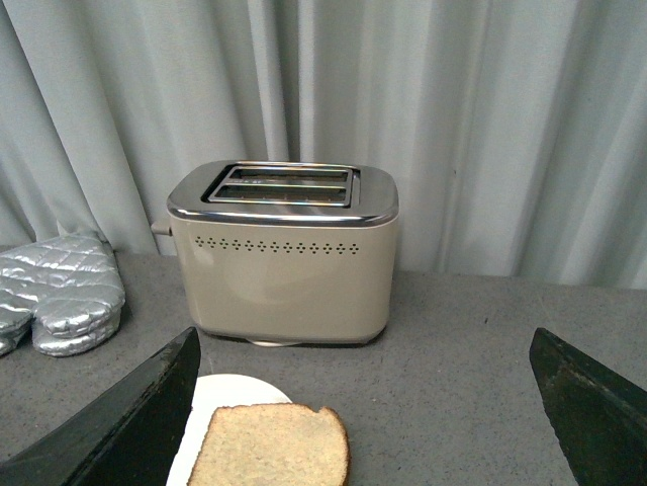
> Using depth, how far is the spot at [378, 215] from the spot at [289, 356]? Use centimeters.
20.1 centimetres.
> What's the depth of the spot at [435, 331] in this frame? Use centimeters.
50.7 centimetres.
> Now find how far the spot at [622, 127] is from the spot at [435, 331]. Use centimeters.
34.3 centimetres.
> From where this photo was taken, how far away is the spot at [339, 107]? Use centimeters.
56.5 centimetres.
> depth of the spot at [378, 215]
Use centimeters.
39.2 centimetres.
